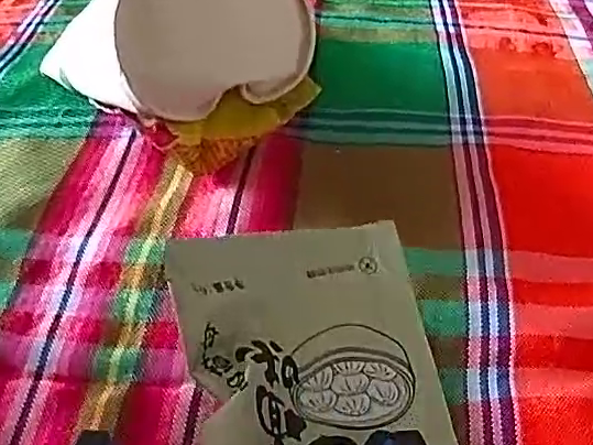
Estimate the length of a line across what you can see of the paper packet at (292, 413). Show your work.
Physical size ~ 4.9 cm
Opposite edges: (206, 418), (446, 406)
Apparent size = sqrt((446 - 206)**2 + (418 - 406)**2) = 240 px
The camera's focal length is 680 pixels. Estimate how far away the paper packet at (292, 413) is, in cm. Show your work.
Distance = focal length * physical size / apparent size = 680 * 4.9 / 240 = 13.9 cm
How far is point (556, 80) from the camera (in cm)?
20.2
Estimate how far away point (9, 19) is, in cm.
25.2
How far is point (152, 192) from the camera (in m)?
0.180
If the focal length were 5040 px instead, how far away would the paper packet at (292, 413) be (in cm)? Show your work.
Distance = focal length * physical size / apparent size = 5040 * 4.9 / 240 = 102.9 cm
